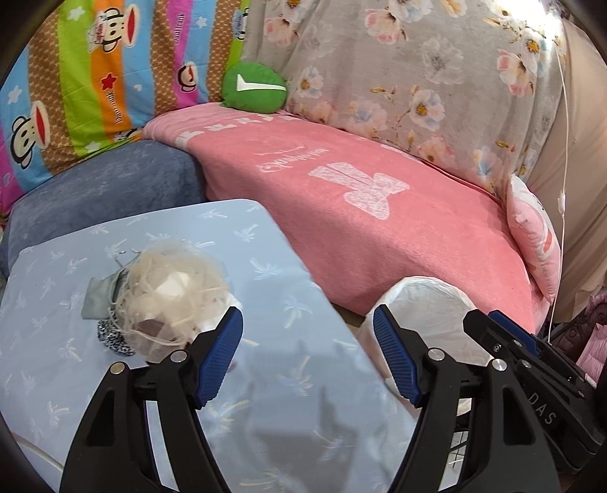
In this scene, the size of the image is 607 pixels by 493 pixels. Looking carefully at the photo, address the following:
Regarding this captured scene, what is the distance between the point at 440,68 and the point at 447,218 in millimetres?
641

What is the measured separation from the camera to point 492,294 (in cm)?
35.5

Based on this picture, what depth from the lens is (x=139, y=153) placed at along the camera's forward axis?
61.8 cm

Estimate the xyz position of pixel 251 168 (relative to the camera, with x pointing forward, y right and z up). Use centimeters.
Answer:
(52.8, -13.8, 19.0)

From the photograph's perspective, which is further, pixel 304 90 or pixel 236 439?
pixel 304 90

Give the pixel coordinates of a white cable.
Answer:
[561, 202]

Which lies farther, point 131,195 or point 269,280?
point 131,195

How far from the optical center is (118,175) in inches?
19.75

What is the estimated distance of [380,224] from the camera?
0.438 metres

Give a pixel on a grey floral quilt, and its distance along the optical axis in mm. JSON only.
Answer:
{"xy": [417, 65], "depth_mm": 638}

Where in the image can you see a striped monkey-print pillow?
(95,87)

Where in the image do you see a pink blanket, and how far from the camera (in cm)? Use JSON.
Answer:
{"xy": [379, 212], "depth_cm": 46.6}

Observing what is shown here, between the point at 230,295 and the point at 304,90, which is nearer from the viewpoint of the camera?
the point at 230,295

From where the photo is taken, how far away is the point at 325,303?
327 mm

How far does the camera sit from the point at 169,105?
29.43 inches

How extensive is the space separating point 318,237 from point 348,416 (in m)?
0.356

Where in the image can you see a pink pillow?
(539,243)

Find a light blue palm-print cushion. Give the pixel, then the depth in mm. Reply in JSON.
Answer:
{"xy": [273, 262], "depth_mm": 367}

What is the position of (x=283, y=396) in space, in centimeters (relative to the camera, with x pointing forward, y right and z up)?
(21.5, -2.7, -16.1)

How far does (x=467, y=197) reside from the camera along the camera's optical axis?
694mm

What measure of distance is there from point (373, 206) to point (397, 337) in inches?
16.72

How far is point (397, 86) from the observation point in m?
0.745

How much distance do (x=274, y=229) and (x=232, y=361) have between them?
10.11 inches
